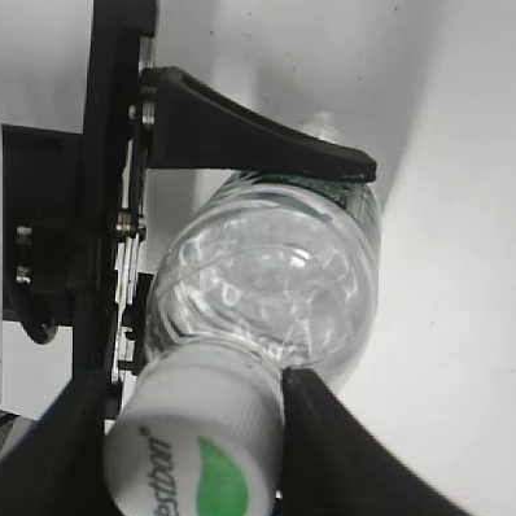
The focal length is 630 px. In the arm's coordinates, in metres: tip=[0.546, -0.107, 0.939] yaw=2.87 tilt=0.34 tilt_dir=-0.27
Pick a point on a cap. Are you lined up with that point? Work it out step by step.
Cap: at (193, 473)
Where the gripper would land: (196, 420)
Offset right in the image ≈ 0.004 m
Offset up in the image ≈ 0.000 m
Image right, in the arm's axes = (cos(yaw), sin(yaw)) = (cos(2.87), sin(2.87)) = (-0.963, 0.268)
Image up, in the arm's axes = (-sin(yaw), cos(yaw)) = (-0.268, -0.963)
Move = offset right · image right + offset up · image up = 0.004 · (-0.963, 0.268) + 0.000 · (-0.268, -0.963) = (-0.004, 0.001) m
Target = tip + move = (0.546, -0.107) + (-0.004, 0.001) = (0.542, -0.106) m
Distance to move = √((-0.004)² + 0.001²) = 0.004 m
Lined up (within 0.02 m)? 0.004 < 0.02, so yes
